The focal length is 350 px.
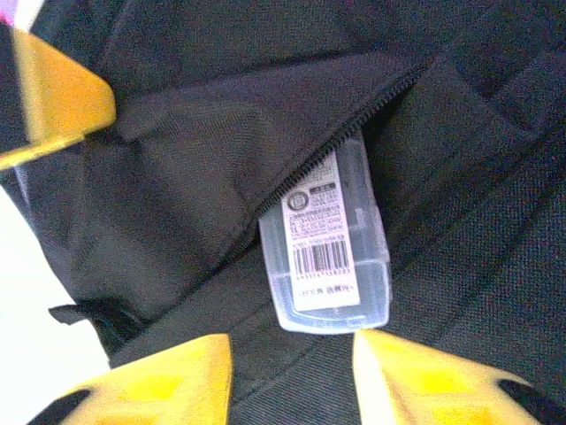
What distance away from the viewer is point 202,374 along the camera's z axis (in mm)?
69

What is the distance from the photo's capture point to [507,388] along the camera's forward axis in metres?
0.061

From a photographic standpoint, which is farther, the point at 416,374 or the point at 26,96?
the point at 26,96

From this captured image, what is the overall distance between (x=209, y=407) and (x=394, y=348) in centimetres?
4.3

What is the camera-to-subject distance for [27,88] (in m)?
0.113

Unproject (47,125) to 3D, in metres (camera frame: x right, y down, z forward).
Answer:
(-0.083, -0.031, 0.119)

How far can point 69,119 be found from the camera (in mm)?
127

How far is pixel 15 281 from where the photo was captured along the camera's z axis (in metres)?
0.381

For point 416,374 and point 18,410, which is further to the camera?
point 18,410

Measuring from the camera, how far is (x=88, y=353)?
31.4 centimetres

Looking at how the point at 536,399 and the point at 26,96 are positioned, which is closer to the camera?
the point at 536,399

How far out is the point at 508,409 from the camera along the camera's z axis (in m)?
0.055

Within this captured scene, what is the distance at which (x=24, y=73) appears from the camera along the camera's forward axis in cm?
11.2

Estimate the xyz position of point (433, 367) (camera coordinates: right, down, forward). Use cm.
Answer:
(3.1, 3.2, 7.1)

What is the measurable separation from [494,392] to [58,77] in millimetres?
156

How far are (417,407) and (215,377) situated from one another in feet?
0.141

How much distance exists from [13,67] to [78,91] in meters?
0.024
